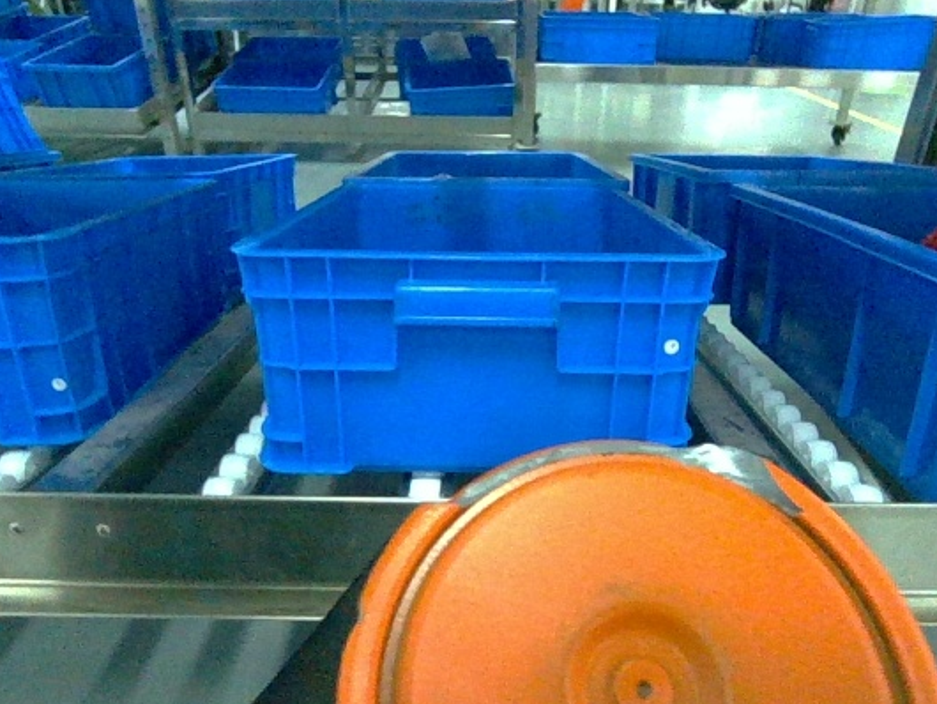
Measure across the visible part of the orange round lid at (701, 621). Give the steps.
Real span ≈ 5.3 cm
Endpoints: (361, 621), (914, 621)
Span in pixels = 914 - 361 = 553 px
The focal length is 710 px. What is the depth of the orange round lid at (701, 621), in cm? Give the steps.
Depth = focal length × real span / span in pixels = 710 × 5.3 / 553 = 6.8 cm
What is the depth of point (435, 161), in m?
1.223
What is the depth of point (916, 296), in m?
0.476
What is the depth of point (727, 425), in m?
0.560
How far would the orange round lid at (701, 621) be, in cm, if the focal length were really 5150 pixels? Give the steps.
Depth = focal length × real span / span in pixels = 5150 × 5.3 / 553 = 49.4 cm
